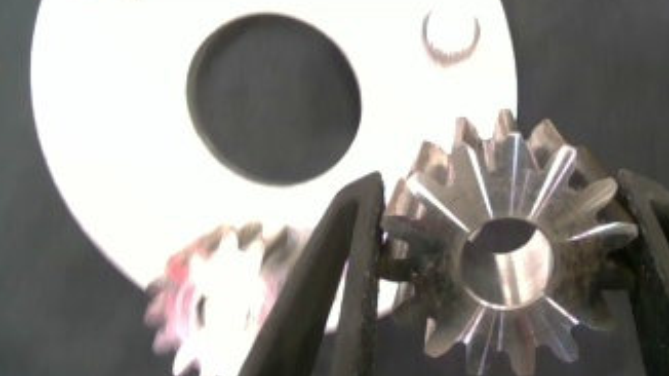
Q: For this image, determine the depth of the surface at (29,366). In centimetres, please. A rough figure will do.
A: around 23cm
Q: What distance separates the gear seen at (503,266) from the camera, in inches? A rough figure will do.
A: around 4in
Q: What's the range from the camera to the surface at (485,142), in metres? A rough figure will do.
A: around 0.11m
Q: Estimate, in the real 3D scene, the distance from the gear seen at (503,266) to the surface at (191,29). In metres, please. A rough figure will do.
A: around 0.13m
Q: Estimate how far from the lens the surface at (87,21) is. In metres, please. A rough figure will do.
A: around 0.20m
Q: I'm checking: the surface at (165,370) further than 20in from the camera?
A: no
